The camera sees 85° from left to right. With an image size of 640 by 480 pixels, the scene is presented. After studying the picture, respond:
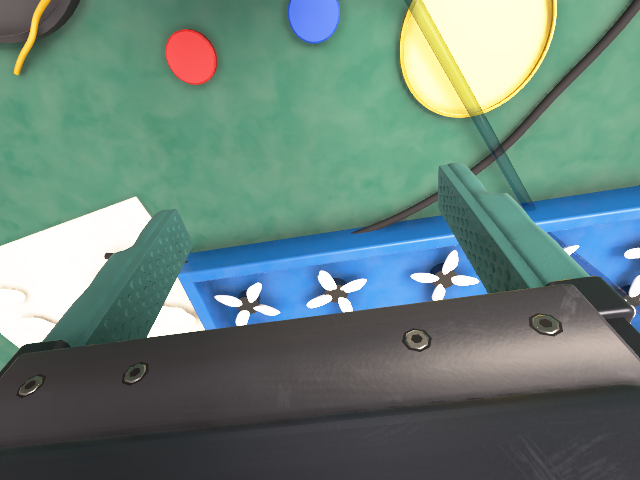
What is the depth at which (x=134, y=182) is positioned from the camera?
20.57 inches

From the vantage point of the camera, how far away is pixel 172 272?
14.0 centimetres

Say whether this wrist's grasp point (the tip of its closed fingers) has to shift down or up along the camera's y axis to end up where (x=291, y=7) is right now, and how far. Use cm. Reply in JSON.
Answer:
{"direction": "up", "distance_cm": 24.8}

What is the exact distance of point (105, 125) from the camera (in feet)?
1.560

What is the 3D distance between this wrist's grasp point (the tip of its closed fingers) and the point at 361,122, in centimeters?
36.0

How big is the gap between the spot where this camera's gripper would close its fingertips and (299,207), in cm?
39.9

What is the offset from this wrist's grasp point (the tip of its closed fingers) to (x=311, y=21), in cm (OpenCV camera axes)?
(-0.4, -23.7, 25.0)

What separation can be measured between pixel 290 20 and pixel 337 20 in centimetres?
5.4

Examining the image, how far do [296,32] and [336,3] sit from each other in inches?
2.12

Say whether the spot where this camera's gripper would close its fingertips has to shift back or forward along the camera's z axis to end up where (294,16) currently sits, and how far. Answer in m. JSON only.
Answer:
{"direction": "forward", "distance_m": 0.247}

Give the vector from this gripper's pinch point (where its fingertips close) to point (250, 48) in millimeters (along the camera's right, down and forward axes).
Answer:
(-79, -219, 273)

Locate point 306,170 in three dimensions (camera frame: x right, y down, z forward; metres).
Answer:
(-0.020, -0.102, 0.514)

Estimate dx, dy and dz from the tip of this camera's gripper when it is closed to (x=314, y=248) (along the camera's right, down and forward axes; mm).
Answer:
(-3, 27, 388)

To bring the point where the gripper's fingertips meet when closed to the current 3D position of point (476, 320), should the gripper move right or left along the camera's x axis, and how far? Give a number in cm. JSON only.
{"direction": "right", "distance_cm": 3.2}

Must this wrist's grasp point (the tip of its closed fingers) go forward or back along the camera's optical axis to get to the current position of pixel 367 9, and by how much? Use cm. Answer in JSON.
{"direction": "forward", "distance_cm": 25.2}

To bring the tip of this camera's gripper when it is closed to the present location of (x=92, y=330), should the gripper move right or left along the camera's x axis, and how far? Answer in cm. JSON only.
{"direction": "left", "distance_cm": 5.6}

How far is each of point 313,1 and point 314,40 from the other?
3.8 centimetres

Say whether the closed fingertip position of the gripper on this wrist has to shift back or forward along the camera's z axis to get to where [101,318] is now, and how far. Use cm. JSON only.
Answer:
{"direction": "back", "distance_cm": 5.3}

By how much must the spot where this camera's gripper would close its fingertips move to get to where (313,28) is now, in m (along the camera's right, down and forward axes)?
(-0.002, -0.231, 0.254)

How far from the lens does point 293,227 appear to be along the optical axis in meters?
0.569
